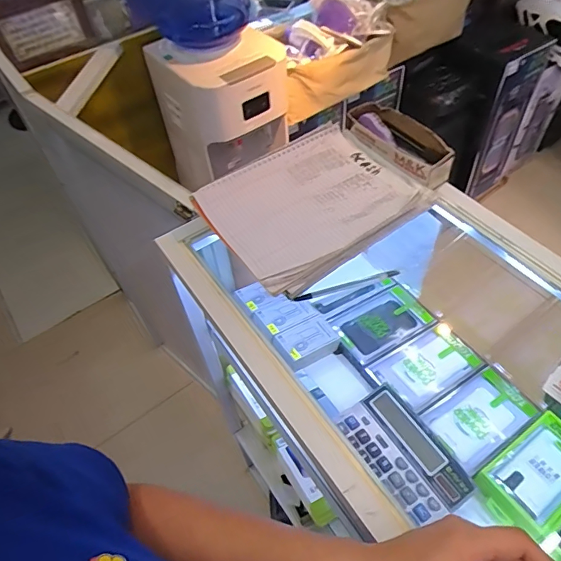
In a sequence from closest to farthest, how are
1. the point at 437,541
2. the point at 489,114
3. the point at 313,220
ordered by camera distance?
the point at 437,541, the point at 313,220, the point at 489,114

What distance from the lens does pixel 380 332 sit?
0.806 m

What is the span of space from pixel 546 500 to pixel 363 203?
477mm

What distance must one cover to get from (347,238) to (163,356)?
55.49 inches

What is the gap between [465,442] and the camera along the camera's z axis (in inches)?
26.59

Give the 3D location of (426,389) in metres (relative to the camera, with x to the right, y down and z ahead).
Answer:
(0.241, 0.180, 0.739)

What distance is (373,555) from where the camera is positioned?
0.349 meters

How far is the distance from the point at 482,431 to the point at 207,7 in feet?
3.555

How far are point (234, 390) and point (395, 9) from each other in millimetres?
1304

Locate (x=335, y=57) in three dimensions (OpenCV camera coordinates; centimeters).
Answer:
(17.1, -69.3, 139.5)

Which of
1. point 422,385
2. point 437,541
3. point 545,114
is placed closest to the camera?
point 437,541

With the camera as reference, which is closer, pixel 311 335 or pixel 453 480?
pixel 453 480

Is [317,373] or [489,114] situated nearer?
[317,373]

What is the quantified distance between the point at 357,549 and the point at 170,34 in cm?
132.5

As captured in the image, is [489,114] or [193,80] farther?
[489,114]

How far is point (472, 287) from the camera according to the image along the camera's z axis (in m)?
0.860

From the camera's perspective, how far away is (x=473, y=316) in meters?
0.866

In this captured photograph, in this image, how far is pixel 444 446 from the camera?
0.645 meters

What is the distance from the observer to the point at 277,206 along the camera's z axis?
603mm

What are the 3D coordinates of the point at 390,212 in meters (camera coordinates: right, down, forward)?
(0.141, -0.087, 0.578)

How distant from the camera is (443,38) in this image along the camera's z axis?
64.83 inches

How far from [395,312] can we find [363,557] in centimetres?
55.0

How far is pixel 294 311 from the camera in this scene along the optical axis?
2.584 feet
